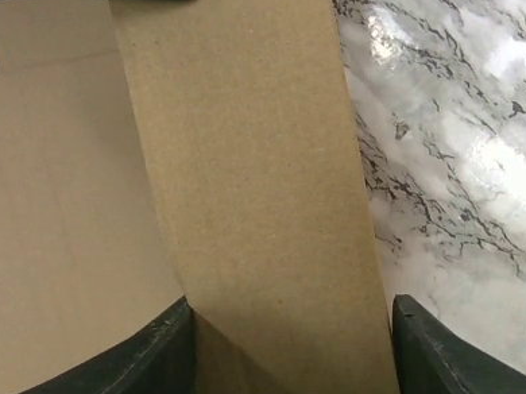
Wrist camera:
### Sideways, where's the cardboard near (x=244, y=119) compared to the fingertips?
Left: 11 millimetres.

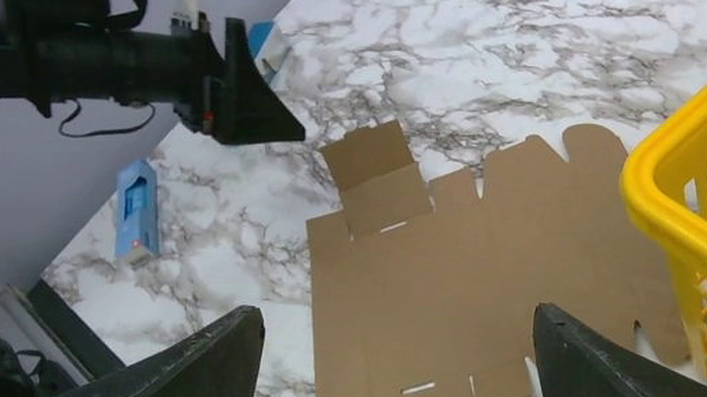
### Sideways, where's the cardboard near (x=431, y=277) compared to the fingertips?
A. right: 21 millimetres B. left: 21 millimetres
A

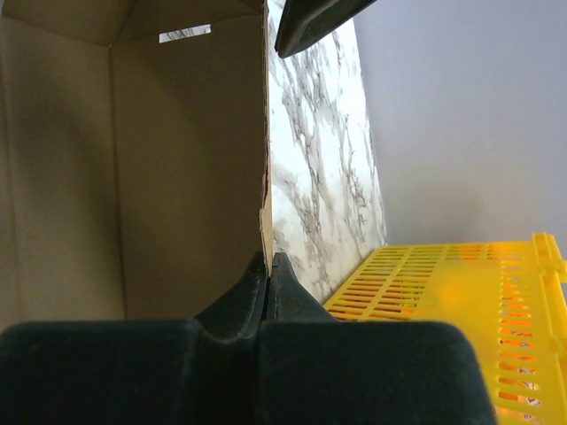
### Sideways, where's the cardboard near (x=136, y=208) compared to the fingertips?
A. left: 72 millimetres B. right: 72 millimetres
A

